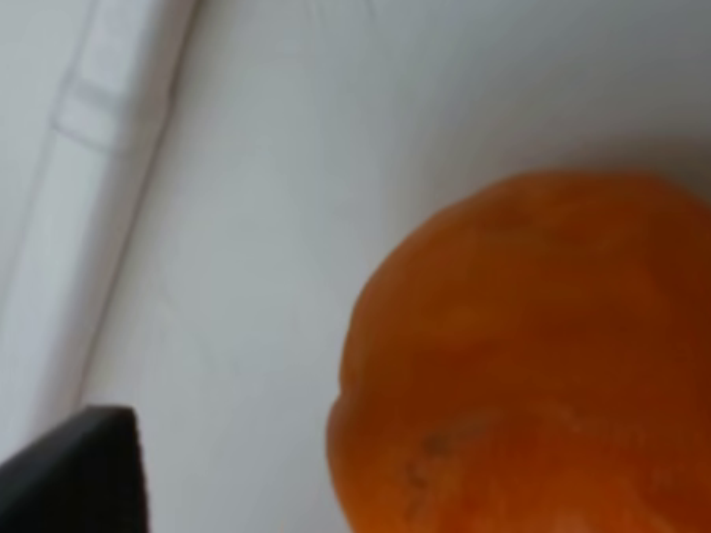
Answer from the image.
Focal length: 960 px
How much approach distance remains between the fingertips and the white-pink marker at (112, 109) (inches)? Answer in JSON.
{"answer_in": 2.3}
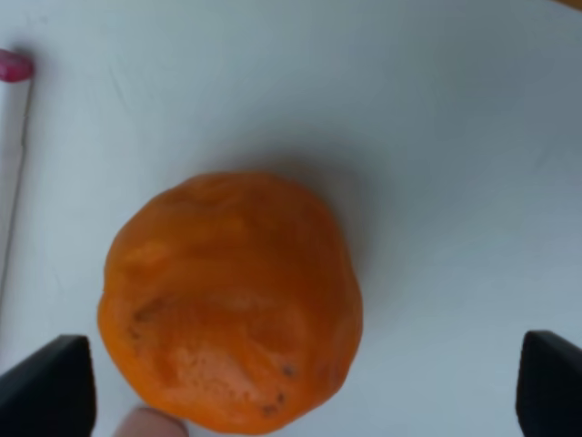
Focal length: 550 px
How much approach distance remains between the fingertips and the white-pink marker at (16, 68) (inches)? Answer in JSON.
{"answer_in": 2.9}
